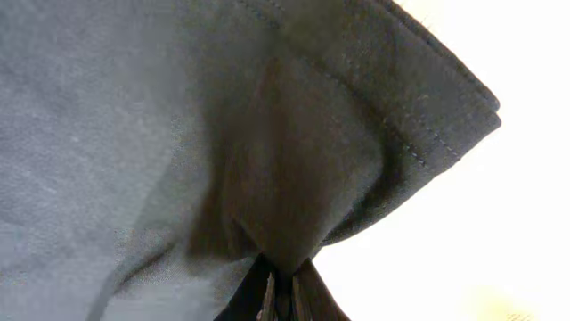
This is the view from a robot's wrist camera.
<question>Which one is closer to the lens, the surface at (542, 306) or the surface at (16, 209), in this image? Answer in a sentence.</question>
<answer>Pretty sure it's the surface at (16, 209).</answer>
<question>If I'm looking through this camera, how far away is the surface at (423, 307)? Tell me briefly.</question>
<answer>Close to 17.4 centimeters.</answer>
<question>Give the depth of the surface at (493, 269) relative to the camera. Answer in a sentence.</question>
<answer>The camera is 16.0 centimeters from the surface at (493, 269).</answer>
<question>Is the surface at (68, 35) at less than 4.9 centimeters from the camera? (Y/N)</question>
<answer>N.</answer>
